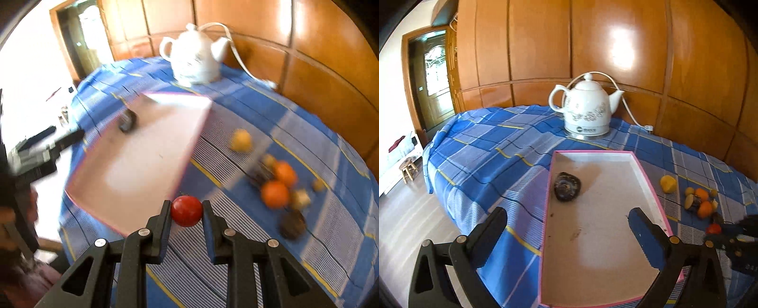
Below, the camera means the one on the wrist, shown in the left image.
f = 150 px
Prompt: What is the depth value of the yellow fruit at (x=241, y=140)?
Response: 22.8cm, roughly.

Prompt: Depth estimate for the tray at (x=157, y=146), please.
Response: Maybe 26.2cm.

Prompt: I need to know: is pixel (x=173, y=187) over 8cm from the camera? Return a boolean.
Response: true

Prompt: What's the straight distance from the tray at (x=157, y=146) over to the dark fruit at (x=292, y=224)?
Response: About 25.6cm apart.

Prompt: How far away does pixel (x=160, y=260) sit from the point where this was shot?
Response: Roughly 6.5cm.

